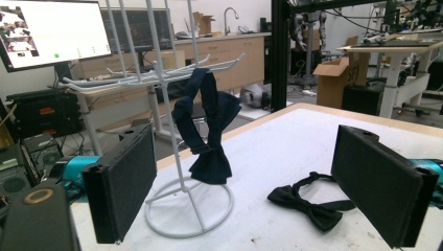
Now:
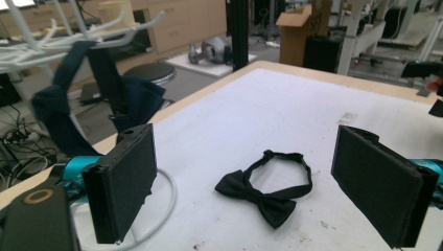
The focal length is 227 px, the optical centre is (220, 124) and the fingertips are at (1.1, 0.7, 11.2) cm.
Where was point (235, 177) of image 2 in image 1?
[285, 190]
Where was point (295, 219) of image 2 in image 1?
[342, 228]
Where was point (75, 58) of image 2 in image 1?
[199, 79]
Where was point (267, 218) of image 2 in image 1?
[317, 223]
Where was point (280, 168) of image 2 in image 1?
[325, 188]
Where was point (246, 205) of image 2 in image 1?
[296, 213]
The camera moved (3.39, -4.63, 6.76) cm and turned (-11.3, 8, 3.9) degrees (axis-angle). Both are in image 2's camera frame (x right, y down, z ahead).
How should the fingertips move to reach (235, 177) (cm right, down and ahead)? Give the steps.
Same point in image 1: (285, 190)
Lens distortion: small
Without the rotation = (285, 190) rotated by (11.3, -8, -3.9) degrees = (253, 139)
Disparity in y = 139 - 177 = -38 px
Pixels from centre = 139 - 124 = 15 px
Depth = (focal length * move down - pixels from centre * move ahead) / disparity = (227 * (-4.63) - 15 * 6.76) / (-38) = (-1051.01 - 101.4) / (-38) = -1152.41 / (-38) = 30.3 cm
Right of the camera = (x - centre x) * depth / focal length = (235 - 220) * 30.3 / 227 = 2.0 cm
Down from the camera = (y - centre y) * depth / focal length = (177 - 124) * 30.3 / 227 = 7.1 cm
From the fingertips = (right, down, depth) - fingertips = (2.0, 7.1, 30.3) - (1.1, 0.7, 11.2) = (0.9, 6.4, 19.1) cm
Between the fingers? no
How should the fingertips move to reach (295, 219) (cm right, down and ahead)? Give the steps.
Same point in image 1: (342, 228)
Lens distortion: small
Without the rotation = (342, 228) rotated by (11.3, -8, -3.9) degrees = (302, 167)
Disparity in y = 167 - 219 = -52 px
Pixels from centre = 167 - 124 = 43 px
Depth = (focal length * move down - pixels from centre * move ahead) / disparity = (227 * (-4.63) - 43 * 6.76) / (-52) = (-1051.01 - 290.68) / (-52) = -1341.69 / (-52) = 25.8 cm
Right of the camera = (x - centre x) * depth / focal length = (295 - 220) * 25.8 / 227 = 8.5 cm
Down from the camera = (y - centre y) * depth / focal length = (219 - 124) * 25.8 / 227 = 10.8 cm
From the fingertips = (right, down, depth) - fingertips = (8.5, 10.8, 25.8) - (1.1, 0.7, 11.2) = (7.4, 10.1, 14.6) cm
Between the fingers? no
